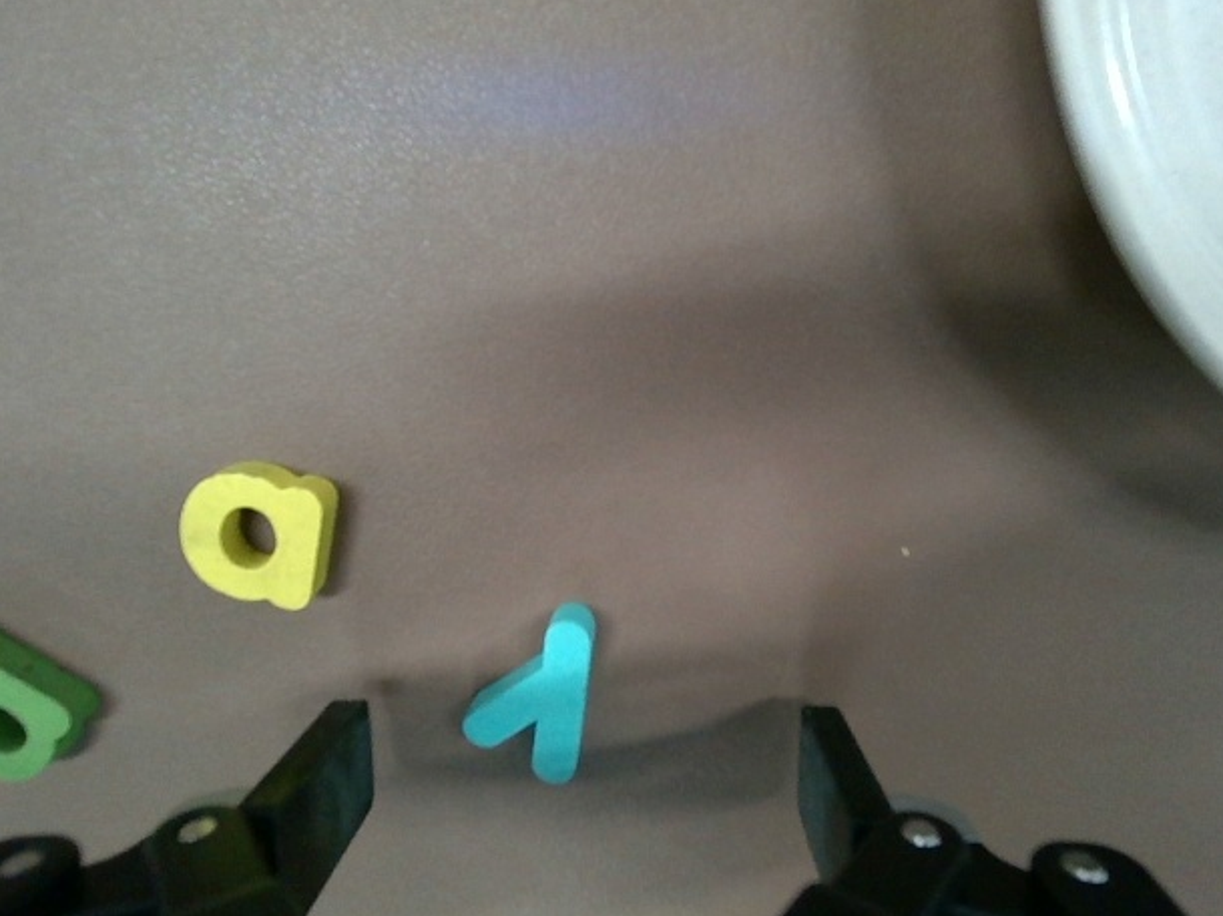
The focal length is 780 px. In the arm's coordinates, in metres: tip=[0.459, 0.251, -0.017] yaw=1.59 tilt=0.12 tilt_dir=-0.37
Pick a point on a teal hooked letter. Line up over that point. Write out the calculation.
Teal hooked letter: at (543, 694)
Spot straight below the gripper: (592, 728)
Offset right in the image ≈ -0.008 m
Offset up in the image ≈ 0.017 m
Image right, in the arm's axes = (cos(yaw), sin(yaw)) = (cos(1.59), sin(1.59)) = (-0.019, 1.000)
Image up, in the arm's axes = (-sin(yaw), cos(yaw)) = (-1.000, -0.019)
Move = offset right × image right + offset up × image up = -0.008 × (-0.019, 1.000) + 0.017 × (-1.000, -0.019) = (-0.017, -0.008) m
New position = tip + move = (0.459, 0.251) + (-0.017, -0.008) = (0.442, 0.243) m
Length of the move = √((-0.017)² + (-0.008)²) = 0.019 m
Already lined up (within 0.02 m)? 0.019 < 0.02, so yes
